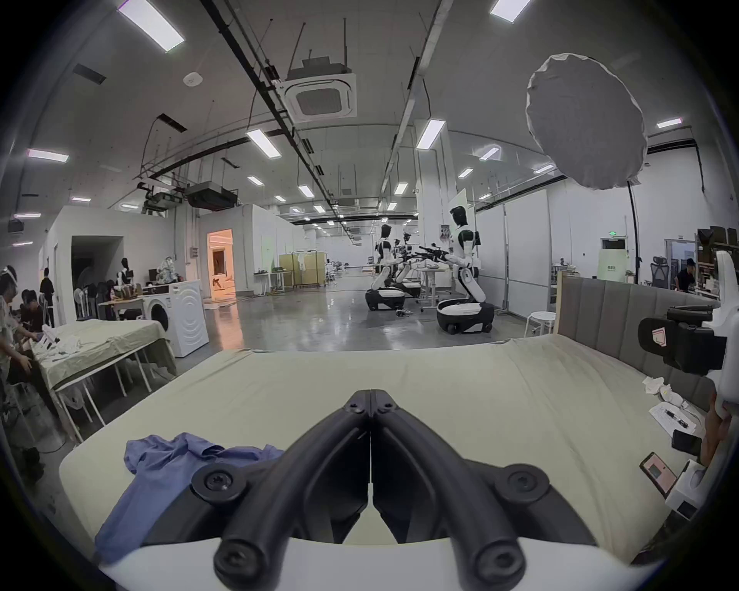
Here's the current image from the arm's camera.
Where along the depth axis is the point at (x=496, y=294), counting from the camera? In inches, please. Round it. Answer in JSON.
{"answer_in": 132}

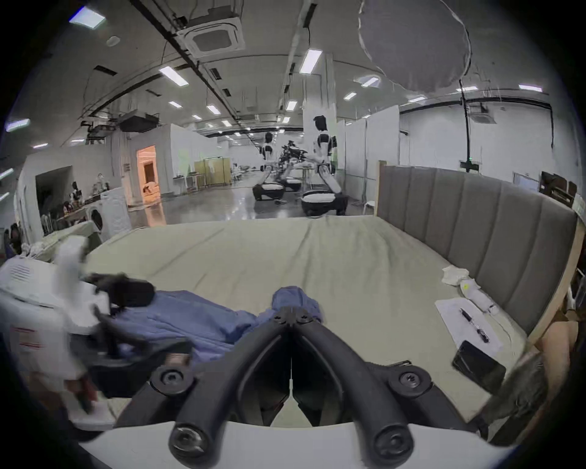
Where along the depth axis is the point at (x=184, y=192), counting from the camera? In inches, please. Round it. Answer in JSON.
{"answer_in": 242}

